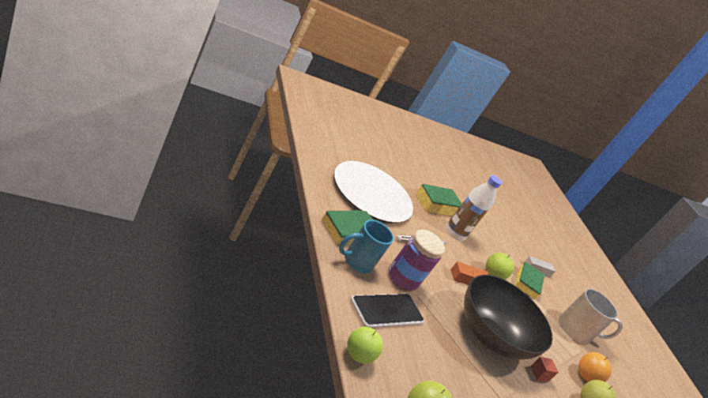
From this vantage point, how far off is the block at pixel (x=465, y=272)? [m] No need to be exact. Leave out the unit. 1.4
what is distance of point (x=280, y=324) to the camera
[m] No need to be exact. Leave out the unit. 2.1
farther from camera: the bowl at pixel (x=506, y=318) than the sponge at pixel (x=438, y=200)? no
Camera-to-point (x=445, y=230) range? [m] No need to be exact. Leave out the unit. 1.5
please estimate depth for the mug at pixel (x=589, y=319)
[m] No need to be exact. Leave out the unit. 1.4
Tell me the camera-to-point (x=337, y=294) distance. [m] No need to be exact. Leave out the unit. 1.1
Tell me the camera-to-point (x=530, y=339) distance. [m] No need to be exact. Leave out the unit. 1.3
